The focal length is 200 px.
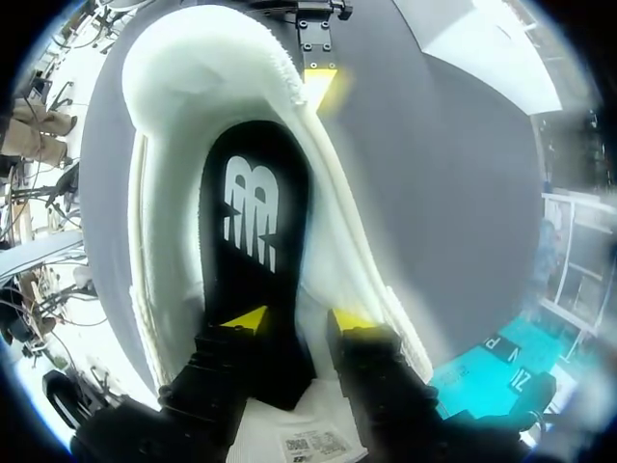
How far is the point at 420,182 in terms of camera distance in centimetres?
14.4

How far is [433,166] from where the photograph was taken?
0.466ft

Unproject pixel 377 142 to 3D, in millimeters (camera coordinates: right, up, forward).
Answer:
(57, 70, 137)

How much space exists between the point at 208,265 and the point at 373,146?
0.139 m

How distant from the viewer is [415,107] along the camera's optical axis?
0.132m

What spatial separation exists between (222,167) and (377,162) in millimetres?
108

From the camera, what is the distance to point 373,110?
0.432ft

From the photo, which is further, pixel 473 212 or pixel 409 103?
pixel 473 212

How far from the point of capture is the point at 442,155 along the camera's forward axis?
141 millimetres

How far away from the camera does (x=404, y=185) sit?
14.4cm

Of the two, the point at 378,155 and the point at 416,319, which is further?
the point at 416,319

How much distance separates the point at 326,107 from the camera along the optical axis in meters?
0.130

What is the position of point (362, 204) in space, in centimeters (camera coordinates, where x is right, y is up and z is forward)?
(4.4, 2.2, 14.4)

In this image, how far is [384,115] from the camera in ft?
0.435

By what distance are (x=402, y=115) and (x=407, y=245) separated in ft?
0.359

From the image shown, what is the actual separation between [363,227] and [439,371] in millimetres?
242

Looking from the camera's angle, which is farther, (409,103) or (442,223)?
(442,223)

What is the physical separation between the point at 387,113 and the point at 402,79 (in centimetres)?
4.7

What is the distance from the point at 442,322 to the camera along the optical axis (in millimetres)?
173

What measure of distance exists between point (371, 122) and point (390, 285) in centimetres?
13.3

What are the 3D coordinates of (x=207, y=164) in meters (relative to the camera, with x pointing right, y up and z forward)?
(-0.052, 0.038, 0.099)
